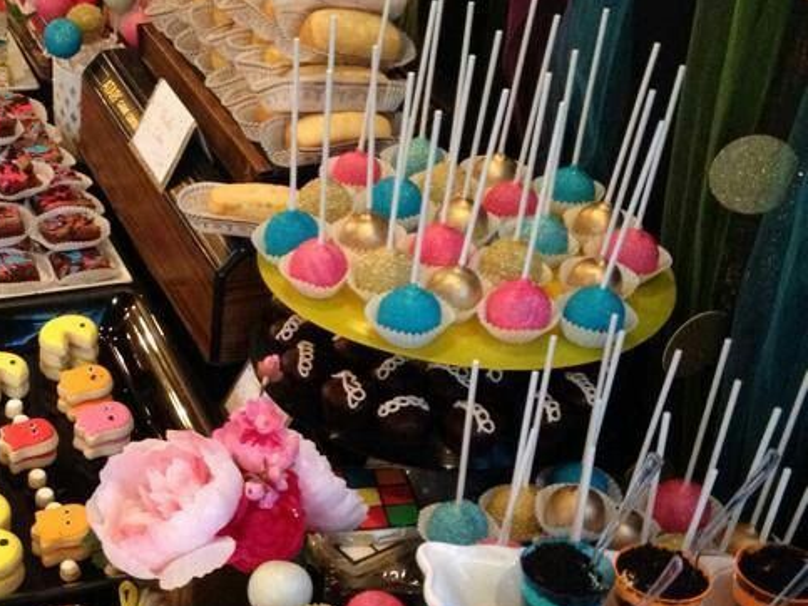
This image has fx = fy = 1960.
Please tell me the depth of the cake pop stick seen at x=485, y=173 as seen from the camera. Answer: 1.24 m
